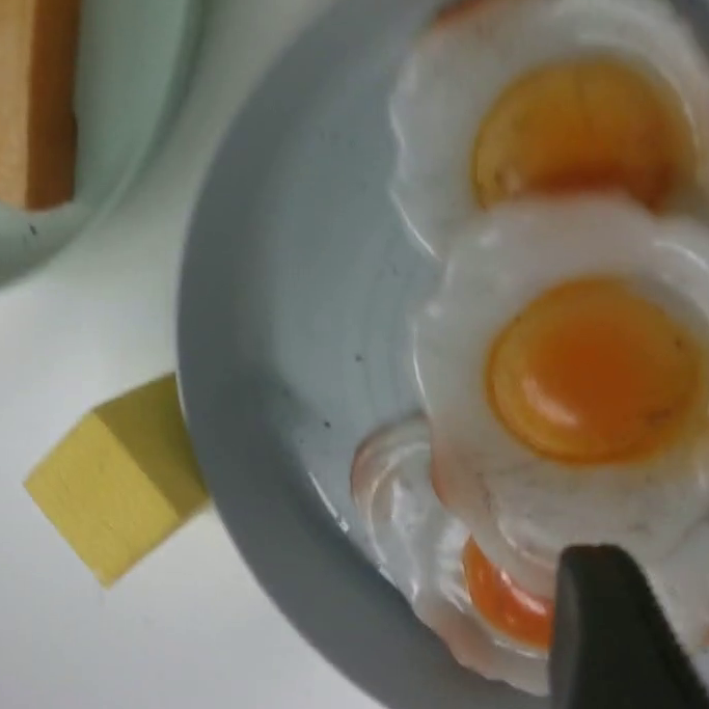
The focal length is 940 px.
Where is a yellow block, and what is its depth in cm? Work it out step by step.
Location: (113, 485)
Edges: (59, 532), (185, 429)
Apparent span = √((185 - 59)² + (532 - 429)²) = 163 px
Real span ≈ 4.2 cm
Distance from the camera = focal length × real span / apparent span = 940 × 4.2 / 163 = 24.2 cm
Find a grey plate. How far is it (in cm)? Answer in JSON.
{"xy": [307, 277], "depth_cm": 22.6}
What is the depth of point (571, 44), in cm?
18.2
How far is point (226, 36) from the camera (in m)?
0.223
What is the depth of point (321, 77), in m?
0.204
